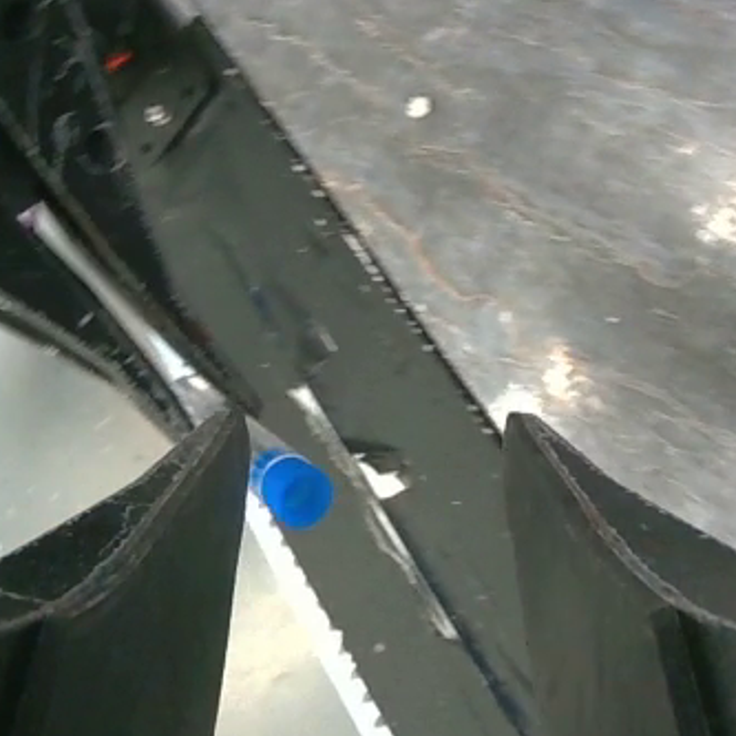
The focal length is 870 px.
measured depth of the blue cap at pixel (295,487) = 17.5 cm
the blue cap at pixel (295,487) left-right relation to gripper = Left
